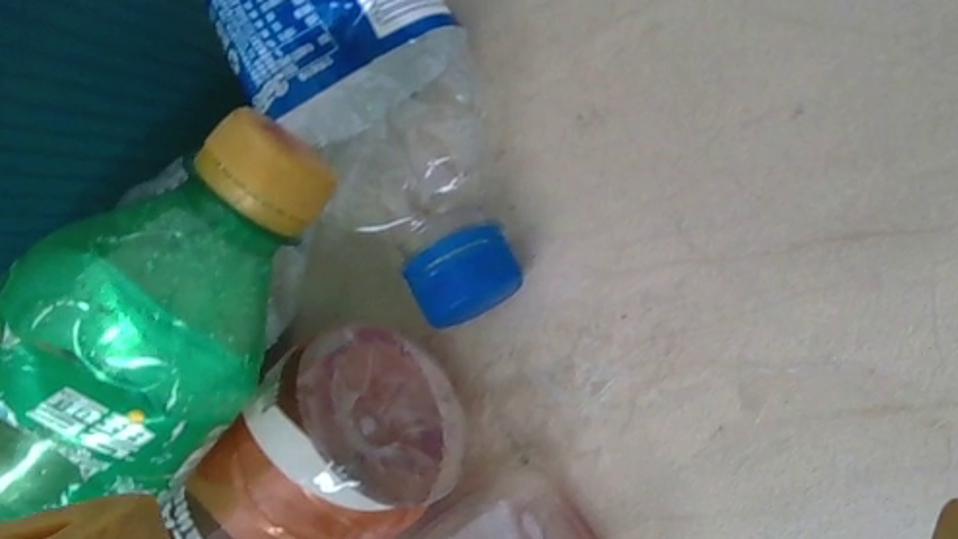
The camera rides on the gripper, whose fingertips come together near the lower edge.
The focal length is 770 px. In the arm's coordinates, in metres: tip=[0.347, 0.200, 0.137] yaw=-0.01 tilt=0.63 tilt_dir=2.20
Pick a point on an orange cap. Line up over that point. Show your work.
Orange cap: at (266, 173)
Spot straight below the gripper: (733, 394)
Offset right in the picture ~ -0.087 m
Offset up in the picture ~ 0.055 m
Picture right, in the arm's axes = (cos(yaw), sin(yaw)) = (cos(-0.01), sin(-0.01)) = (1.000, -0.010)
Picture up, in the arm's axes = (-sin(yaw), cos(yaw)) = (0.010, 1.000)
Move = offset right * picture right + offset up * picture up = -0.087 * (1.000, -0.010) + 0.055 * (0.010, 1.000) = (-0.086, 0.056) m
Target = tip + move = (0.347, 0.200) + (-0.086, 0.056) = (0.261, 0.256) m
Distance to move = sqrt((-0.086)**2 + 0.056**2) = 0.103 m
Already lined up (within 0.02 m)? 0.103 >= 0.02, so no
